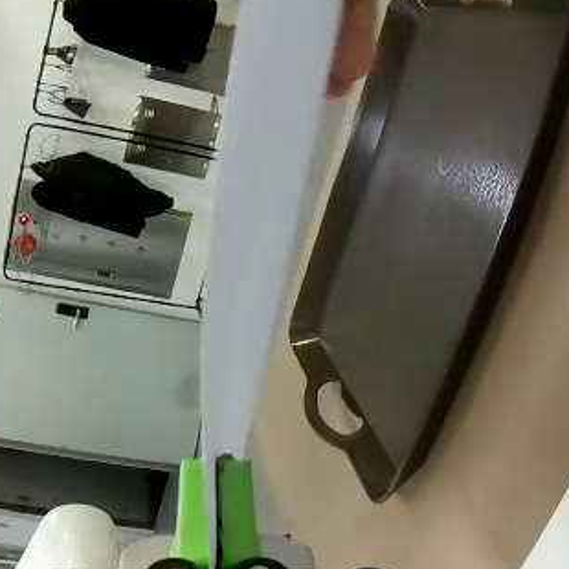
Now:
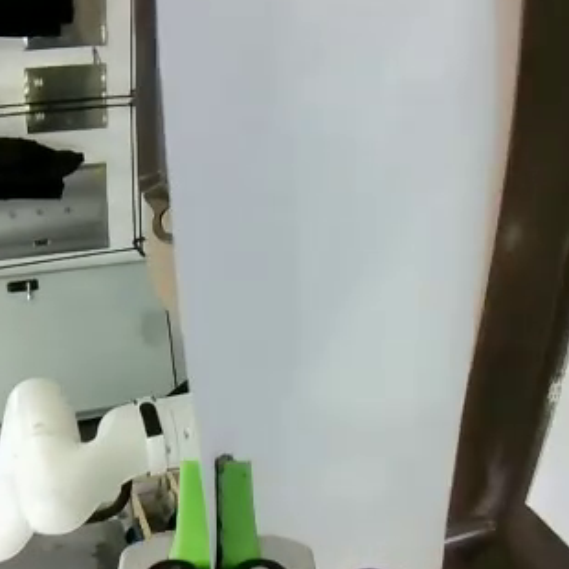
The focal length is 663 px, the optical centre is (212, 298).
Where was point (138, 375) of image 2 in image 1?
[164, 435]
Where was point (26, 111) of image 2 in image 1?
[129, 138]
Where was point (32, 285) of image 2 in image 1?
[82, 313]
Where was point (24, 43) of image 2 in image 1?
[147, 69]
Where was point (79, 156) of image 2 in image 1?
[169, 200]
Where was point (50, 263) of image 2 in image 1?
[106, 297]
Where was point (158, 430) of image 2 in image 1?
out of view
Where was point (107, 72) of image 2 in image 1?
[217, 123]
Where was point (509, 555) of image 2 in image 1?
out of view
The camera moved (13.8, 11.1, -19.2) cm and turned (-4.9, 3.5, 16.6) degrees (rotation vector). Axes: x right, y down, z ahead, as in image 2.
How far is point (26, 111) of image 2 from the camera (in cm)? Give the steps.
Match in image 1: (129, 138)
Lens distortion: too large to triangulate
Estimated depth ≈ 407.1 cm
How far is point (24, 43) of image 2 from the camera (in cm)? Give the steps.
Match in image 1: (147, 69)
Lens distortion: too large to triangulate
Estimated depth ≈ 386.9 cm
